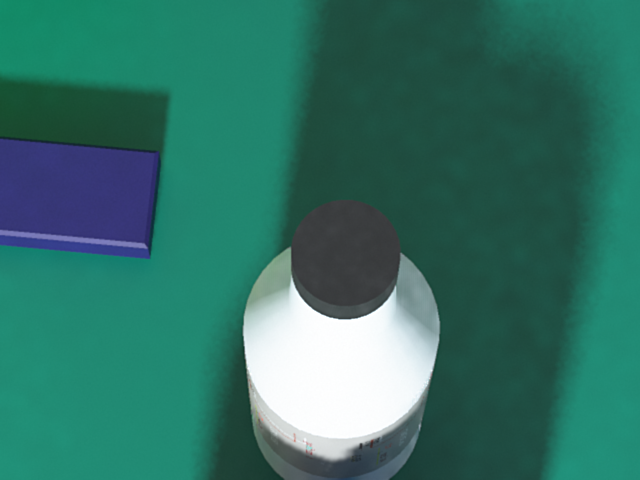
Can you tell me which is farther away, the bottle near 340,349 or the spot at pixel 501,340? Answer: the spot at pixel 501,340
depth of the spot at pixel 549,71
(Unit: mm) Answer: approx. 1000 millimeters
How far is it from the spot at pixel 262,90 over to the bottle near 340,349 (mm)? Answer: approx. 227 millimeters
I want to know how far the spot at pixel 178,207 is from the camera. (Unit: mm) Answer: approx. 987 millimeters
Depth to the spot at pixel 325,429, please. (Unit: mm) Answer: approx. 837 millimeters
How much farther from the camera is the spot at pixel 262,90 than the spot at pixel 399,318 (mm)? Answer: approx. 199 millimeters
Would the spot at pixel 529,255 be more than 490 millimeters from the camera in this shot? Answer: yes
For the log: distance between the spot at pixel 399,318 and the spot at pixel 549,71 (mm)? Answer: approx. 227 millimeters
